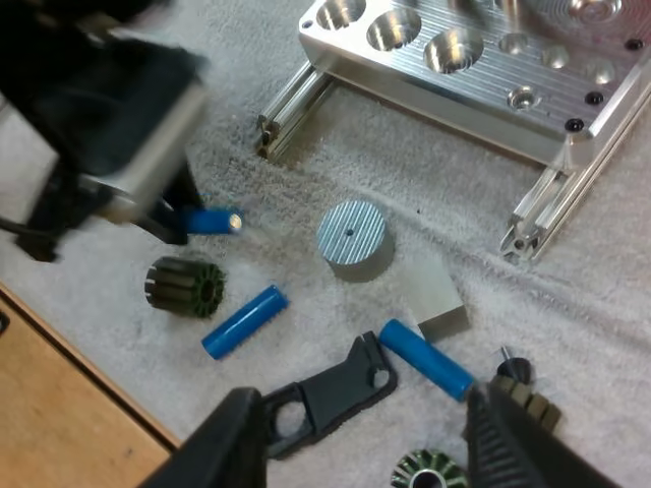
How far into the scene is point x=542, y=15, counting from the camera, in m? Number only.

0.412

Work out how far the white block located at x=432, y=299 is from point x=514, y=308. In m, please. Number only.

0.058

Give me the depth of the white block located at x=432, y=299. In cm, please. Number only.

36.8

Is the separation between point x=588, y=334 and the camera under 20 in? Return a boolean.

true

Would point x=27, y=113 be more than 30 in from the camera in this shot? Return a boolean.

false

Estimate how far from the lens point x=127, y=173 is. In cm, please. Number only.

28.2

